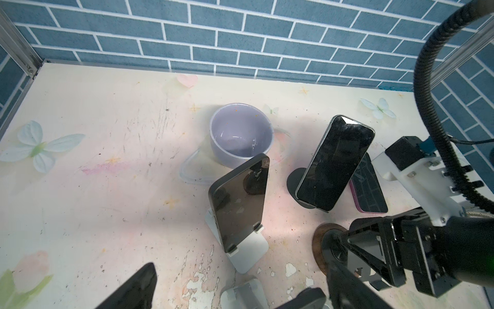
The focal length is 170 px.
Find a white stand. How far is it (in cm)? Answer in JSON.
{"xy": [246, 296], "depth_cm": 26.6}
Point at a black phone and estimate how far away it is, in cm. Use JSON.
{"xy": [349, 136], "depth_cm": 27.6}
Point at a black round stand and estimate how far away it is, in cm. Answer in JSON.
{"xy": [294, 178], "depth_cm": 37.3}
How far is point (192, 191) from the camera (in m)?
0.325
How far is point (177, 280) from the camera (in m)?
0.260
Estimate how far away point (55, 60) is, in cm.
43.2
